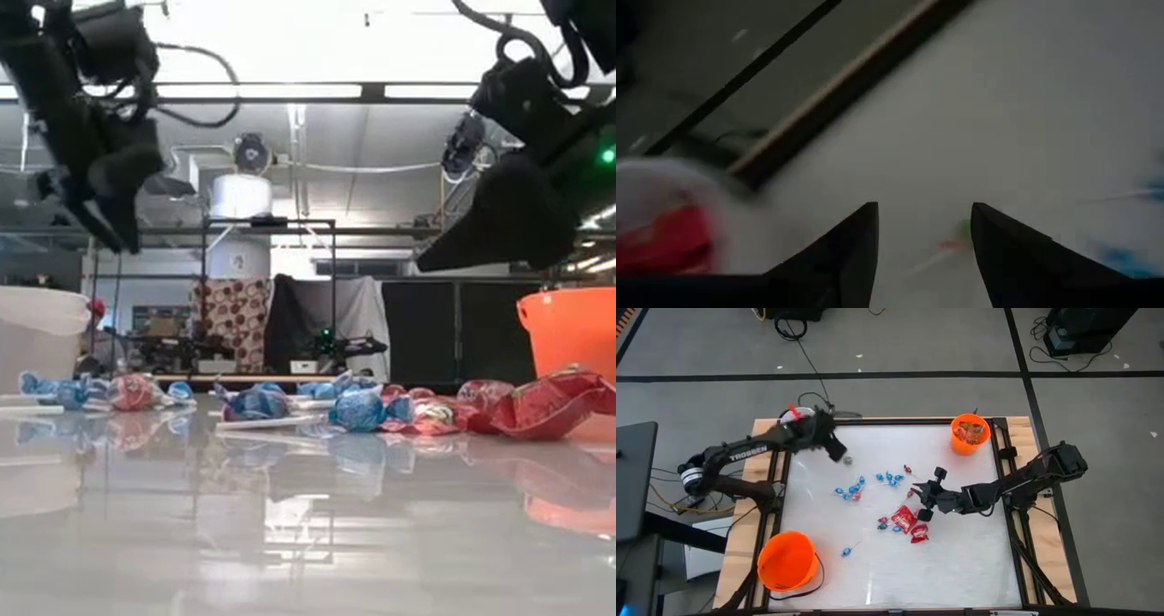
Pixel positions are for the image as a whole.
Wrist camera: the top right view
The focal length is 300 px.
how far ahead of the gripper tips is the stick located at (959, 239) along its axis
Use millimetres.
117 millimetres.
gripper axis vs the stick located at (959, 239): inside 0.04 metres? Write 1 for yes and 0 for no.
0
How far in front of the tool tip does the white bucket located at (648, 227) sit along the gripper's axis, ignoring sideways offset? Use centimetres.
7.0 centimetres.
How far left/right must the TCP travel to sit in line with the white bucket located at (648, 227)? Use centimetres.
Left: 17.7 centimetres.
